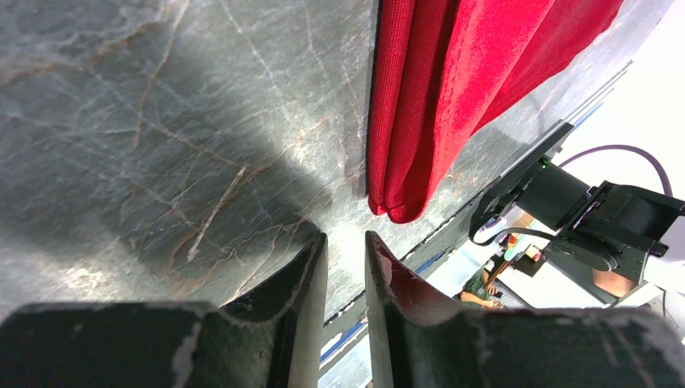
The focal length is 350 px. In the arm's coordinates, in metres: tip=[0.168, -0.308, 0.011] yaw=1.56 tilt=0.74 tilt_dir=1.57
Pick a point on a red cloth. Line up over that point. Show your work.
Red cloth: at (469, 52)
Where the gripper would land: (332, 228)
Offset right in the image ≈ 0.051 m
Offset up in the image ≈ 0.069 m
Image right, in the arm's axes = (cos(yaw), sin(yaw)) = (cos(1.56), sin(1.56)) = (0.011, 1.000)
Image up, in the arm's axes = (-sin(yaw), cos(yaw)) = (-1.000, 0.011)
Move = offset right * image right + offset up * image up = 0.051 * (0.011, 1.000) + 0.069 * (-1.000, 0.011) = (-0.068, 0.052) m
Target = tip + move = (0.168, -0.308) + (-0.068, 0.052) = (0.100, -0.256) m
Length of the move = sqrt((-0.068)^2 + 0.052^2) = 0.086 m
Lined up before moving (within 0.02 m)? 0.086 >= 0.02, so no
